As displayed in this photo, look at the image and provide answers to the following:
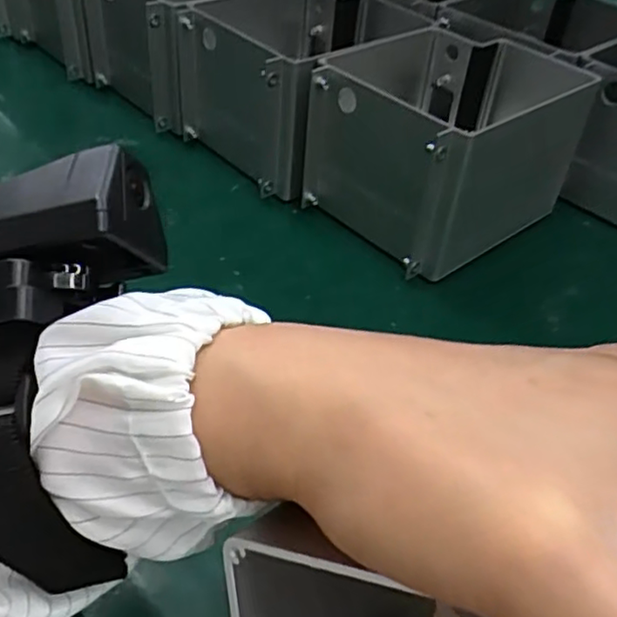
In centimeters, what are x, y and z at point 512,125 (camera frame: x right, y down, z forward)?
(12.0, -10.8, 38.7)

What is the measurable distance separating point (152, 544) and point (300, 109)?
34.3 centimetres

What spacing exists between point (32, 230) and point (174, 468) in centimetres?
6.9

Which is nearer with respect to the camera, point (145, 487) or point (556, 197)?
point (145, 487)

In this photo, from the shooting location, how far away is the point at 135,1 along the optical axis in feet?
1.741

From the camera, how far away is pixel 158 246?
0.180 m

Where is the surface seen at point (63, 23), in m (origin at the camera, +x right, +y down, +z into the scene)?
(-0.226, -0.263, 0.606)

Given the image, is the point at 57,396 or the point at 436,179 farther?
the point at 436,179

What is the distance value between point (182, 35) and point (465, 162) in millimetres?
245

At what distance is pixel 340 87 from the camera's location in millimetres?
419

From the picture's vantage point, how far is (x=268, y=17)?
583 mm

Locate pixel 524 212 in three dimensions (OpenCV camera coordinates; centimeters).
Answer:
(15.5, -6.9, 47.3)

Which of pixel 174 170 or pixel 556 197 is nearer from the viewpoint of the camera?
pixel 556 197

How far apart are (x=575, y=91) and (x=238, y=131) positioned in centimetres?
24.5

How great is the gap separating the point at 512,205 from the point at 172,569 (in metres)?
0.327

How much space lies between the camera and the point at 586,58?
471 mm

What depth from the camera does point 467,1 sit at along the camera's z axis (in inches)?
21.38

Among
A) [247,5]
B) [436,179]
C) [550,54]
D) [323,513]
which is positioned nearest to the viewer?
[323,513]

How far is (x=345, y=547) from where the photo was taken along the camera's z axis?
0.431ft

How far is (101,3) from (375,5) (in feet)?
0.760

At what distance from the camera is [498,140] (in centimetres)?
38.9

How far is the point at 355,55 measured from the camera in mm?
453

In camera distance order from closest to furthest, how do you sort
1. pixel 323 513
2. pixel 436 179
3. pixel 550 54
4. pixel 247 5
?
pixel 323 513
pixel 436 179
pixel 550 54
pixel 247 5
